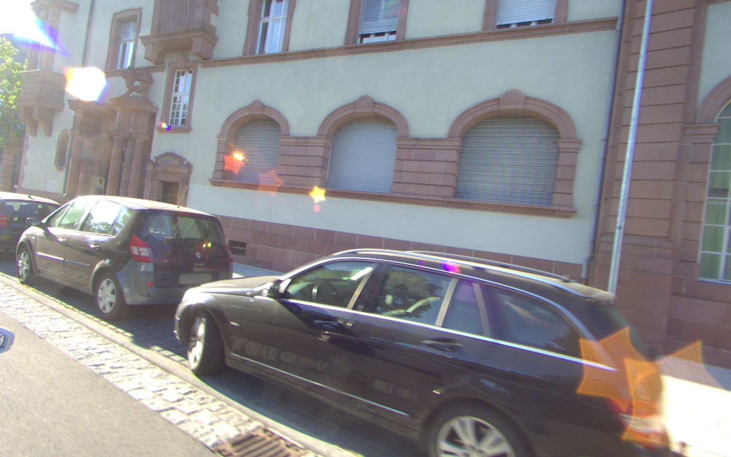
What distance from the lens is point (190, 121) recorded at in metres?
13.8

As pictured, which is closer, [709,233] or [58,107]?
[709,233]

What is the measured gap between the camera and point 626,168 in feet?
23.6

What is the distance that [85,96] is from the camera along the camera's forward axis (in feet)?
51.9

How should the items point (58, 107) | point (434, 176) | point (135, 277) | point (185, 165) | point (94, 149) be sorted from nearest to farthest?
point (135, 277)
point (434, 176)
point (185, 165)
point (94, 149)
point (58, 107)

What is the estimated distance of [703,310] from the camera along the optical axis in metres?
6.82

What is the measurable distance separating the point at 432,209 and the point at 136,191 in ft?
38.4

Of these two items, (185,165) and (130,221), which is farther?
(185,165)

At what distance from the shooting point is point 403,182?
10111 millimetres

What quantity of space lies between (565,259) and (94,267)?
8838 millimetres

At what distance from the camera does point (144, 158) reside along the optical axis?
15.1 metres

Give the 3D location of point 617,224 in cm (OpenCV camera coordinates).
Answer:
(506, -28, 761)

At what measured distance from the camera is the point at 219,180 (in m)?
12.9

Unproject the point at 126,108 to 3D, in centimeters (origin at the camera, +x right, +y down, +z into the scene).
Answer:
(-924, -483, 1445)

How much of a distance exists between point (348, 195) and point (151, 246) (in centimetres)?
636

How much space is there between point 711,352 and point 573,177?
400 cm

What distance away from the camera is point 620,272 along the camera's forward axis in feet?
24.2

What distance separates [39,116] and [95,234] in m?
17.2

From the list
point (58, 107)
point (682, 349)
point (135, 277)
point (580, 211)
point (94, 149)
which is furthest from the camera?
point (58, 107)

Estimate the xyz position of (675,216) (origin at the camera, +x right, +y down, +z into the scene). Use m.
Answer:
(5.89, -0.42, 7.17)

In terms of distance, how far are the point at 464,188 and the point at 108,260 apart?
7866 mm

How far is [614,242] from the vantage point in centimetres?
752

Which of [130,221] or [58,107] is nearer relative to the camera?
[130,221]
